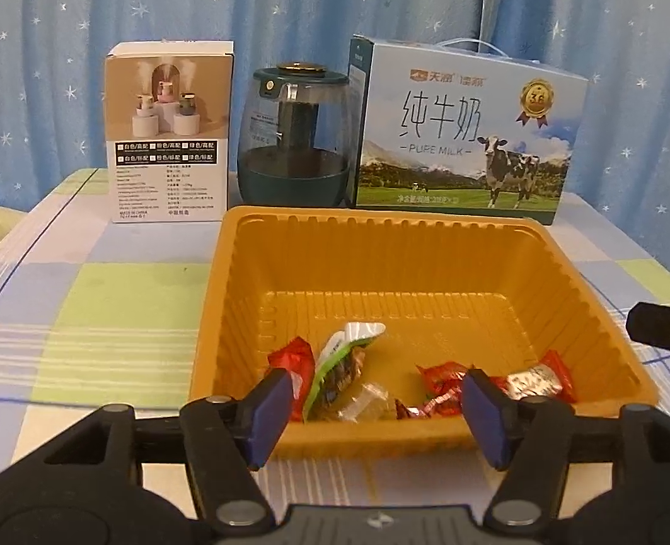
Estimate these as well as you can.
Along the camera's viewing axis, the white humidifier box at [168, 133] is 17.8in out.
The orange plastic tray at [373, 269] sits 15.5in from the camera.
Of the pair the milk carton at [466, 136] and the green-and-white packet at [345, 363], the one farther out is the milk carton.
Pixel [324, 39] is at a depth of 29.0in.
The z-distance from the camera to the checked table at [77, 319] is 13.5in.
Along the camera's viewing axis, pixel [309, 361] is 10.8in out.
The depth of pixel [457, 52] is 18.5in.
Relative to the camera, pixel [392, 272] sits at a depth of 15.6in.
